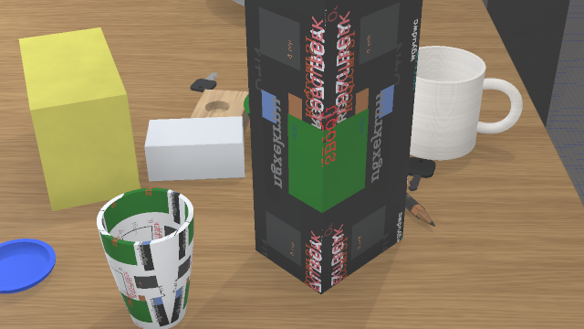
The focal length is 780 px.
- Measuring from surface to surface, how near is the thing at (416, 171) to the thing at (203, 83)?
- 23.8 centimetres
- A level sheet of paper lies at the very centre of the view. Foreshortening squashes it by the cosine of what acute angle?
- 57°
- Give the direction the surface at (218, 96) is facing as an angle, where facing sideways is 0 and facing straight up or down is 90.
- 89°
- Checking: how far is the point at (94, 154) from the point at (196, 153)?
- 8.7 centimetres
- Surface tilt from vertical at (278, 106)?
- 0°
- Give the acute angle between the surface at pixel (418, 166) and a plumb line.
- 89°
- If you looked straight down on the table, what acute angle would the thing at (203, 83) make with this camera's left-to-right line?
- 69°
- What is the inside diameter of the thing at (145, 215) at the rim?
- 5.5 centimetres
